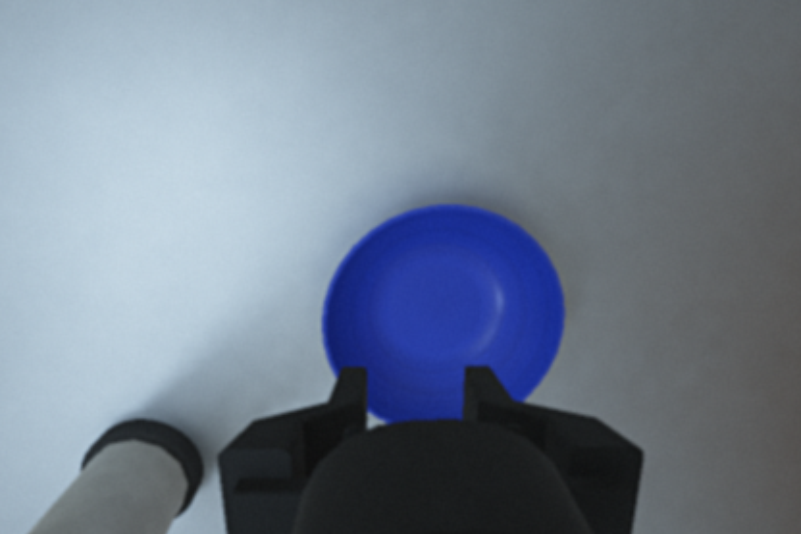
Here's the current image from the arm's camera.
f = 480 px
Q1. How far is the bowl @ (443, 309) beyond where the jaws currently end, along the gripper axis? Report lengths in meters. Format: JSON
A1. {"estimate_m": 0.188}

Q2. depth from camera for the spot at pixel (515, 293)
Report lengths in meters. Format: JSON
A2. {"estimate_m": 0.342}

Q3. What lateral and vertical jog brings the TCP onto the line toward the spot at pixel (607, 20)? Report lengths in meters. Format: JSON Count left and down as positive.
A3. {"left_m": -0.130, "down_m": -0.166}

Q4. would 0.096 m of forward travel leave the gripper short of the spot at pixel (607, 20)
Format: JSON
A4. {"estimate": true}

